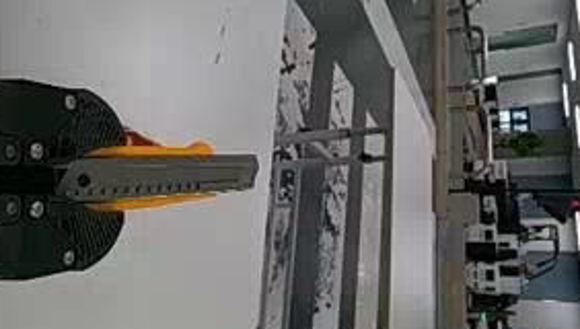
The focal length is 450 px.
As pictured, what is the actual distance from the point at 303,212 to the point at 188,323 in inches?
80.94

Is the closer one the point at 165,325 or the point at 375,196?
the point at 165,325

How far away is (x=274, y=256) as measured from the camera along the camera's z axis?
2116 millimetres

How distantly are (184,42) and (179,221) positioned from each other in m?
0.177

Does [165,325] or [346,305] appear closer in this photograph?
[165,325]

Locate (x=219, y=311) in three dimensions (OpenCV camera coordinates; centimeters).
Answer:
(-7.5, 15.5, 46.2)

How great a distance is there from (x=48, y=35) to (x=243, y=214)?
285 millimetres

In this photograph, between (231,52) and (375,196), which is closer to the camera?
(231,52)

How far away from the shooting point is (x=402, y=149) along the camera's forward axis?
1299 millimetres

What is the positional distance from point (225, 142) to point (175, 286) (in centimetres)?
16.7

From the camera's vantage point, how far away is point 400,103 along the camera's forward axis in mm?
1325

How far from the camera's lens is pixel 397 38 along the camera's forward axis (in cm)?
494.7

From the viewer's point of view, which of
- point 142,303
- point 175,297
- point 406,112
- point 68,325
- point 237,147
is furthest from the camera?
point 406,112

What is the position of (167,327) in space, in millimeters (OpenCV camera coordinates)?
(-111, 148, 392)

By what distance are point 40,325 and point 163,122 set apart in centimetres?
19.8

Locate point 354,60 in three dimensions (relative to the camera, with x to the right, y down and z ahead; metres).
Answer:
(0.495, -0.804, 3.525)

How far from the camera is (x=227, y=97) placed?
0.503 meters

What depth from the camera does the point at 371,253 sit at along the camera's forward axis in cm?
352.4

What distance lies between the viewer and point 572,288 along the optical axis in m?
11.709

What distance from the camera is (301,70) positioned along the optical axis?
101.71 inches

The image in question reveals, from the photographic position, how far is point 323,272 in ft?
8.728

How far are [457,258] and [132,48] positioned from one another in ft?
24.682

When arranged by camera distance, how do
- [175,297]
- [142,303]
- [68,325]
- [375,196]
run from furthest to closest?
[375,196], [175,297], [142,303], [68,325]
